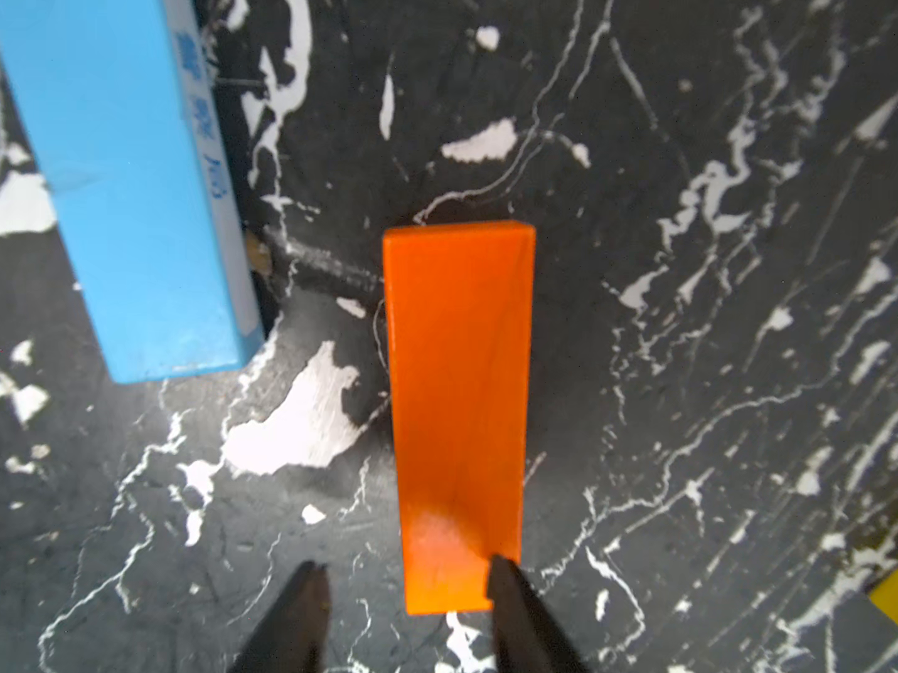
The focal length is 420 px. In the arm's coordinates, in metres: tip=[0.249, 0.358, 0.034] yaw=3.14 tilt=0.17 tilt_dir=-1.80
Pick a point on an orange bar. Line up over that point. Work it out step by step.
Orange bar: at (459, 271)
Where the gripper would land: (412, 569)
Gap right in the picture: about 0.009 m
Gap up in the picture: about 0.064 m
Picture right, in the arm's axes = (cos(yaw), sin(yaw)) = (cos(3.14), sin(3.14)) = (-1.000, 0.002)
Picture up, in the arm's axes = (-sin(yaw), cos(yaw)) = (-0.002, -1.000)
Move = gap right * picture right + gap up * picture up = 0.009 * (-1.000, 0.002) + 0.064 * (-0.002, -1.000) = (-0.009, -0.064) m
Goal = tip + move = (0.249, 0.358) + (-0.009, -0.064) = (0.240, 0.294) m
Length of the move = sqrt((-0.009)^2 + (-0.064)^2) = 0.065 m
Lined up already (within 0.02 m)? 0.065 >= 0.02, so no
